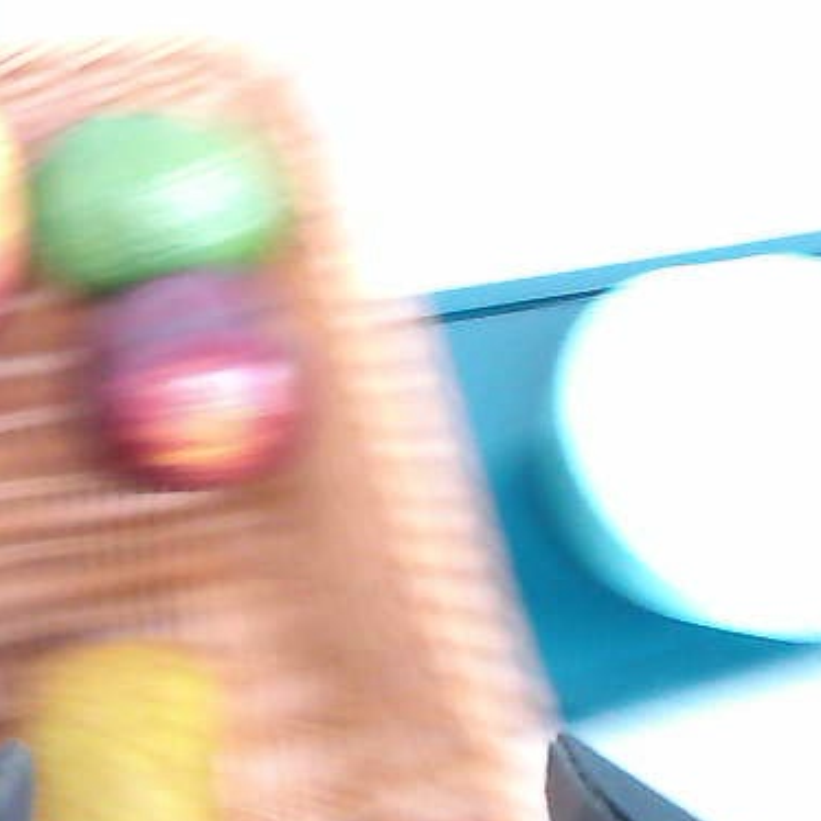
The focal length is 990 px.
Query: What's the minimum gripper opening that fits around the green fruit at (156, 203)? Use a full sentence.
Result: The green fruit at (156, 203) has a width of 47 millimetres.
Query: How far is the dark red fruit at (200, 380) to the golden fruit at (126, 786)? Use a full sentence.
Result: The segment joining the dark red fruit at (200, 380) and the golden fruit has a length of 103 millimetres.
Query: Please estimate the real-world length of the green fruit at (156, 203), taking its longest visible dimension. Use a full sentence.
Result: The object referred to as the green fruit at (156, 203) is roughly 70 millimetres long.
